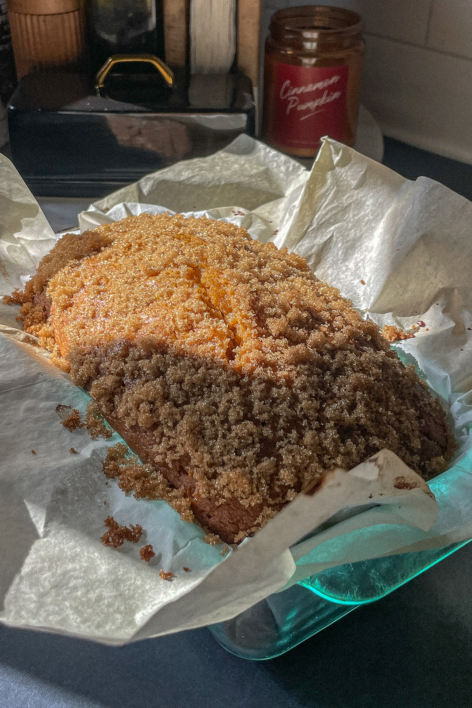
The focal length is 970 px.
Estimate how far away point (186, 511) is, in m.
0.42
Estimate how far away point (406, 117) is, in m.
0.76
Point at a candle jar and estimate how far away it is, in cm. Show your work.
Pixel: (311, 78)
Opposite edges: (300, 156), (321, 6)
Size in the image = sqrt((321 - 300)^2 + (156 - 6)^2) = 151 px
Actual size: about 9.9 cm
Distance = focal length * actual size / size in the image = 970 * 9.9 / 151 = 63.6 cm
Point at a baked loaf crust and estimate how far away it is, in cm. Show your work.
Pixel: (228, 366)
Opposite edges: (37, 274), (436, 472)
Size in the image = sqrt((436 - 37)^2 + (472 - 274)^2) = 445 px
Actual size: about 20.3 cm
Distance = focal length * actual size / size in the image = 970 * 20.3 / 445 = 44.2 cm
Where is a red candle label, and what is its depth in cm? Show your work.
Pixel: (309, 105)
Opposite edges: (294, 147), (323, 67)
Size in the image = sqrt((323 - 294)^2 + (147 - 67)^2) = 85 px
Actual size: about 5.7 cm
Distance = focal length * actual size / size in the image = 970 * 5.7 / 85 = 65.0 cm
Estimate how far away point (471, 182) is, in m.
0.70
